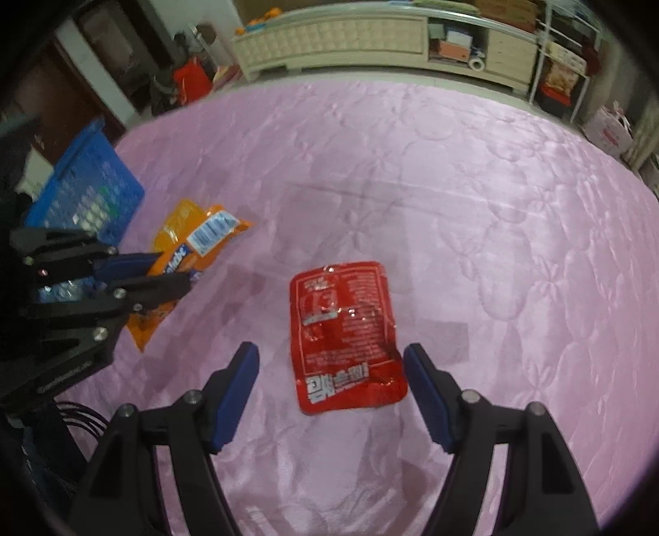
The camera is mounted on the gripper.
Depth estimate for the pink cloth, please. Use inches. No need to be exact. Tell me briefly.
I'd say 6 in.
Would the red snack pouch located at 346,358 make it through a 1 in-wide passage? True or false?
false
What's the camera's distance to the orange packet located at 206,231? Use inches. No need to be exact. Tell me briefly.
6 in from the camera.
